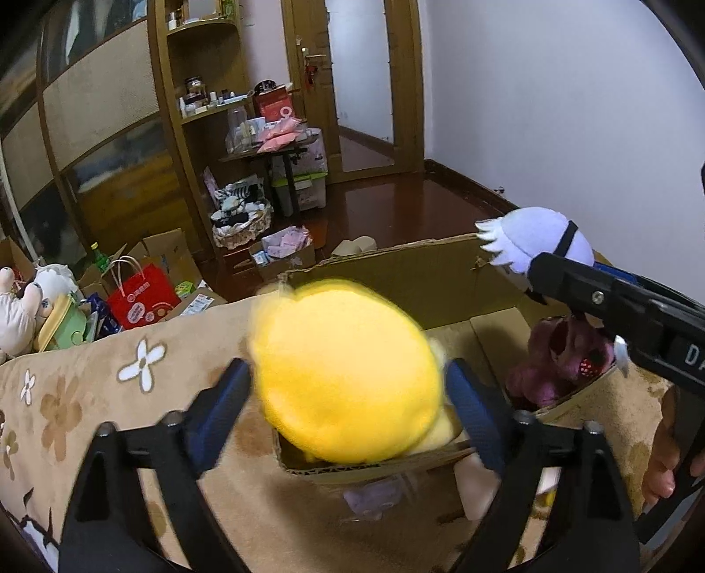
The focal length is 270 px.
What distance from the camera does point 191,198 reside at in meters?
1.002

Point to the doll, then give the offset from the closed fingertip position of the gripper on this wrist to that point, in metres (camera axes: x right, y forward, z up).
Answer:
(537,247), offset (0.091, -0.025, 0.054)

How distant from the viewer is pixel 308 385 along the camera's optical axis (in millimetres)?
98

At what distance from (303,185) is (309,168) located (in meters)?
0.097

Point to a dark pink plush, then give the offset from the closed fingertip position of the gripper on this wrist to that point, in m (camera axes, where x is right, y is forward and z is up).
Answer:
[560,361], offset (0.137, 0.000, -0.013)

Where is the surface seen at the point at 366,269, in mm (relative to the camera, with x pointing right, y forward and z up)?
(14, 209, 14)

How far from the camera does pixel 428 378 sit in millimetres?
97

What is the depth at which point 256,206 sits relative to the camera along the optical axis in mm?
1124

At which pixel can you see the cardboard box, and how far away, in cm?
(396, 273), 21.7 cm

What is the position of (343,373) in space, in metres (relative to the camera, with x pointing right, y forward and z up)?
(-0.002, 0.094, -0.031)

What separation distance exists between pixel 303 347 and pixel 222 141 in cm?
133.4

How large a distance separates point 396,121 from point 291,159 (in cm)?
104.2

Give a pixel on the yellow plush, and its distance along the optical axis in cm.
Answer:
[343,370], 9.4 cm

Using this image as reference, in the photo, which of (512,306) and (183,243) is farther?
(183,243)

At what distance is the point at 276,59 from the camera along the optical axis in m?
1.146

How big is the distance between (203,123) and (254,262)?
745 millimetres

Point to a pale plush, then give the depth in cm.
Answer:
(475, 484), 12.9 cm

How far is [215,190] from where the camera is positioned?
1.150m

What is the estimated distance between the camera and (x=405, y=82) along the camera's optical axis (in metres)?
1.446

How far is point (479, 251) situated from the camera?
21.3cm

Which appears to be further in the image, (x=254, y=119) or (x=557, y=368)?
(x=254, y=119)

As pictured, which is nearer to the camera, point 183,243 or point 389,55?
point 183,243
